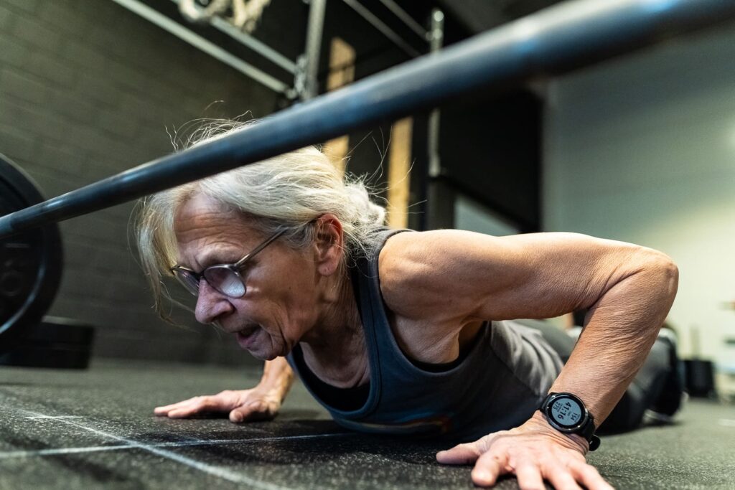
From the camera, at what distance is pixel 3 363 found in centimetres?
210

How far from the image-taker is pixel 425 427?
1045 millimetres

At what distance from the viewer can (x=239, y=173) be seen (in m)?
0.88

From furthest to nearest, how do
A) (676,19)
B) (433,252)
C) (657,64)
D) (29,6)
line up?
(657,64) → (29,6) → (433,252) → (676,19)

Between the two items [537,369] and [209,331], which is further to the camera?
[209,331]

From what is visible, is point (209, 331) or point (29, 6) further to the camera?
point (209, 331)

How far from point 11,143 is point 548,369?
268cm

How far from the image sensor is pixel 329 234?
3.12 ft

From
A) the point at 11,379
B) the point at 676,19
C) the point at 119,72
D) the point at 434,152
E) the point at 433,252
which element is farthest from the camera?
the point at 434,152

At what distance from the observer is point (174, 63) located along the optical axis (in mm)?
3381

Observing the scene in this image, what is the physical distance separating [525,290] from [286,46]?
3364 mm

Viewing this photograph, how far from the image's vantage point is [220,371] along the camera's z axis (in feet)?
10.7

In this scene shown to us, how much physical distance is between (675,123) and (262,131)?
19.5ft

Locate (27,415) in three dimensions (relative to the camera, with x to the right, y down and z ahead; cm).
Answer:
(-63, 32, 99)

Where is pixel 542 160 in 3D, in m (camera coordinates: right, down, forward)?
(2.15, -1.04, 6.50)

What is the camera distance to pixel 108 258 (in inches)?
120

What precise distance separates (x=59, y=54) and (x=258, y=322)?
2663mm

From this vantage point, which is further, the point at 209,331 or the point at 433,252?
the point at 209,331

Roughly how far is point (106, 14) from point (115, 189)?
2779 mm

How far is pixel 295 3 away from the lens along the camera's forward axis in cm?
368

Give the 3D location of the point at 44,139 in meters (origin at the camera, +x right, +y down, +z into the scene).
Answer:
(-1.68, -0.55, 2.75)

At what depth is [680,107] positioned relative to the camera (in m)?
5.40

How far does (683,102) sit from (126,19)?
5154 millimetres
